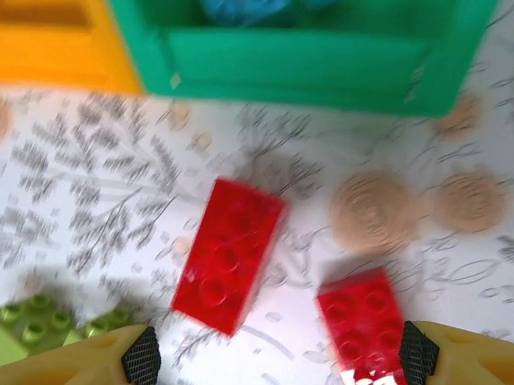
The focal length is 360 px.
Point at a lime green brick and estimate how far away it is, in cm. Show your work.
Location: (117, 318)
Opposite edges: (68, 334), (130, 314)
Size in the image = sqrt((130 - 68)^2 + (334 - 314)^2) = 65 px
Real size: about 3.0 cm
Depth = focal length * real size / size in the image = 360 * 3.0 / 65 = 16.6 cm
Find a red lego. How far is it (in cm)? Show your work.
Location: (237, 236)
Opposite edges: (204, 323), (253, 190)
Size in the image = sqrt((253 - 204)^2 + (323 - 190)^2) = 142 px
Real size: about 6.3 cm
Depth = focal length * real size / size in the image = 360 * 6.3 / 142 = 16.0 cm
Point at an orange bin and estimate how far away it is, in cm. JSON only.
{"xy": [46, 34], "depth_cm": 14.4}
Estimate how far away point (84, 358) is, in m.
0.07
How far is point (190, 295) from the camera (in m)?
0.16
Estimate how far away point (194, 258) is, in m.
0.16
